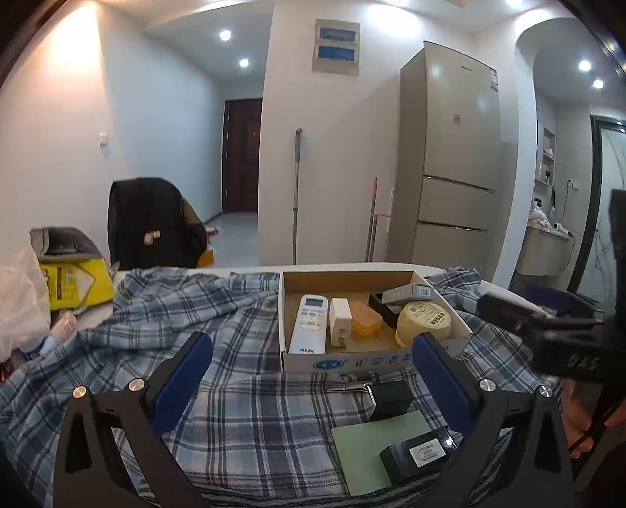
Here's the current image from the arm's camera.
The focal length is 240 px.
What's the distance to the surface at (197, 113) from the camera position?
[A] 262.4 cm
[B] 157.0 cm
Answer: [A] 262.4 cm
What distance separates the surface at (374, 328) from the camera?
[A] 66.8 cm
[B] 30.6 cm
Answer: [B] 30.6 cm
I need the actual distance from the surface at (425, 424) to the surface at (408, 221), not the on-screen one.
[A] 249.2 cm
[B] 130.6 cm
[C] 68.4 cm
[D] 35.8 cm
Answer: [B] 130.6 cm
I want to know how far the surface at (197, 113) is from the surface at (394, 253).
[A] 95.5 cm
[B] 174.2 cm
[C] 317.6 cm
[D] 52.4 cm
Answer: [C] 317.6 cm
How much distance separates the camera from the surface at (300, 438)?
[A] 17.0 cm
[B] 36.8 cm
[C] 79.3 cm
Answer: [A] 17.0 cm
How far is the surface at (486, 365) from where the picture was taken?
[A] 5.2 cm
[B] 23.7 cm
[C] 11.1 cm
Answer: [B] 23.7 cm
